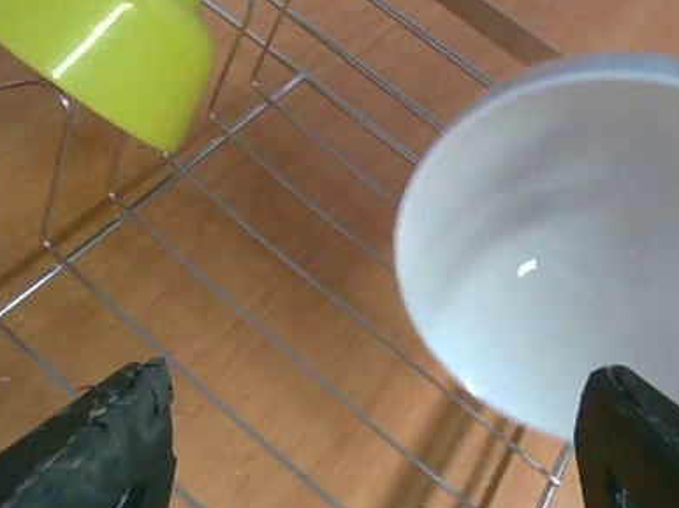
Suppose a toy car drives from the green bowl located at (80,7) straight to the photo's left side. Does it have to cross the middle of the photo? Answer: no
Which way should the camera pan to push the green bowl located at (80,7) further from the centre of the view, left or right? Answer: right
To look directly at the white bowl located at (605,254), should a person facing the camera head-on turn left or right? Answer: left
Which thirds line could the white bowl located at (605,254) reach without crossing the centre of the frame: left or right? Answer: right
